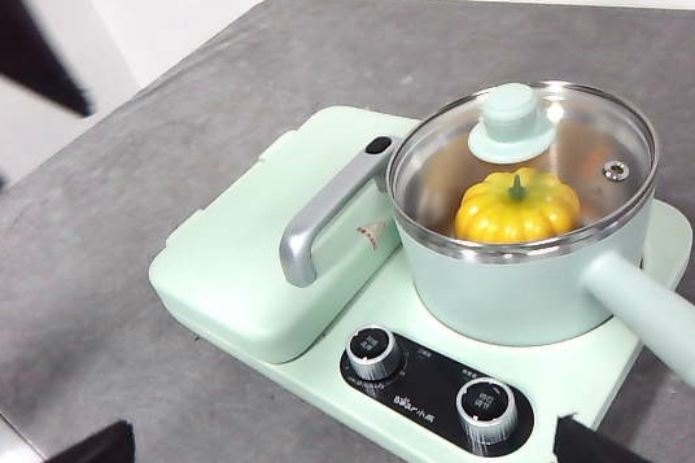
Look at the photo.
To line the gripper up with the pumpkin, it needs to move 113 mm right.
Your fingertips get to the silver handle at column 366, row 166 if you move the hand 16 mm right, 7 mm up and 327 mm forward.
Looking down the gripper's axis, the fingertips are behind the pumpkin by 260 mm.
